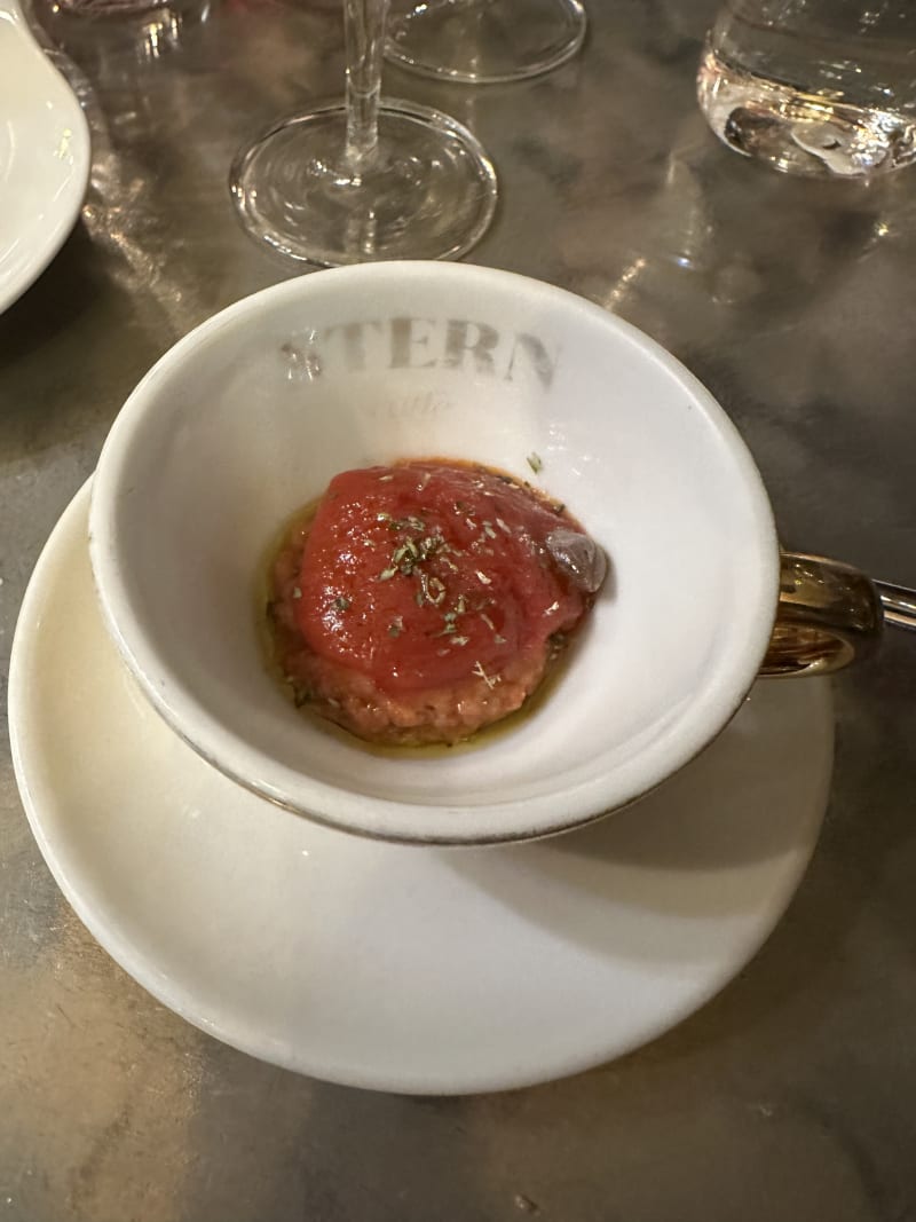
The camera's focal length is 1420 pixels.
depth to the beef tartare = 24.5 centimeters
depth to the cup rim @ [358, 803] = 19.9 centimeters
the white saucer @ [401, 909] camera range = 23.5 centimeters
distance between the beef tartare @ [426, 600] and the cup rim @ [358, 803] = 5.5 centimeters
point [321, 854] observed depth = 23.9 centimeters
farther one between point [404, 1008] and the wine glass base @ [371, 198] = the wine glass base @ [371, 198]
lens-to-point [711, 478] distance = 22.8 centimeters
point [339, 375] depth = 26.0 centimeters
